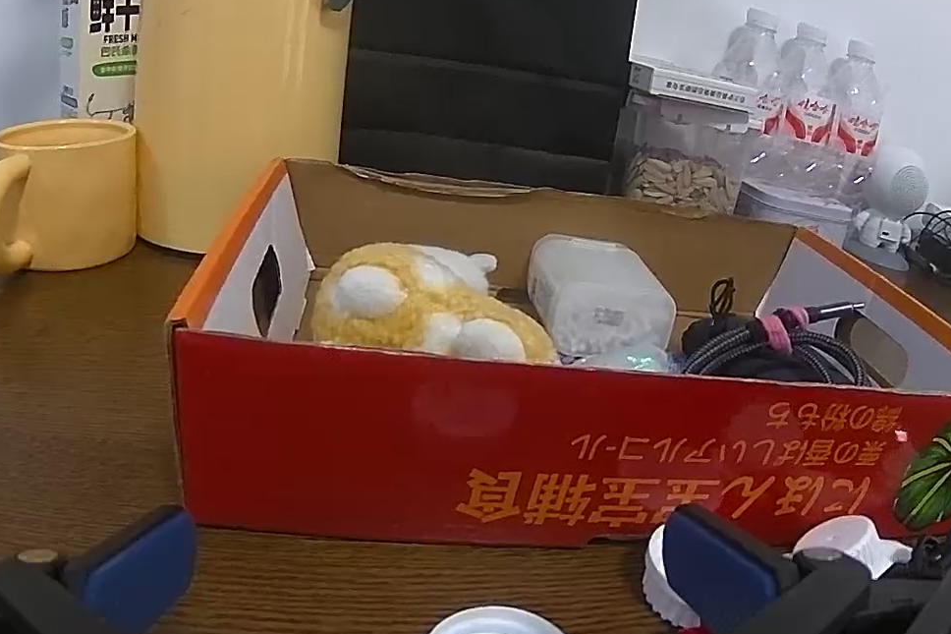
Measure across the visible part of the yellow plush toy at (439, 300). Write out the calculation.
True span ~ 7.8 cm
Edges: (315, 288), (517, 309)
Apparent span = sqrt((517 - 315)**2 + (309 - 288)**2) = 203 px
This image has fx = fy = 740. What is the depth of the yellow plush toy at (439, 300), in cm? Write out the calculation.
Depth = focal length * true span / apparent span = 740 * 7.8 / 203 = 28.4 cm
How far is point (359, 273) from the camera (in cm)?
27.3
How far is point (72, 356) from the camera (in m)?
0.31
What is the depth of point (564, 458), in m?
0.21
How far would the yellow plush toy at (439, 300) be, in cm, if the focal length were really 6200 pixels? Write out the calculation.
Depth = focal length * true span / apparent span = 6200 * 7.8 / 203 = 238.2 cm
